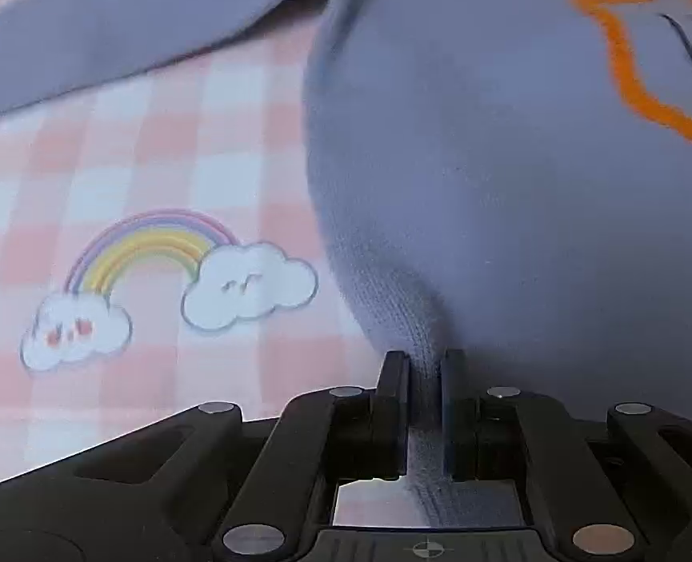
- range to pixel (669, 507) (meters): 0.065
- pixel (35, 488) or pixel (626, 141) farther away: pixel (626, 141)
- camera proximity pixel (678, 134) vs pixel (566, 253): pixel (566, 253)
- pixel (212, 356) observed depth (meters): 0.180
- pixel (524, 66) distance to camera (meters): 0.232
- Euclidean pixel (669, 507)–pixel (212, 356) (meters): 0.141
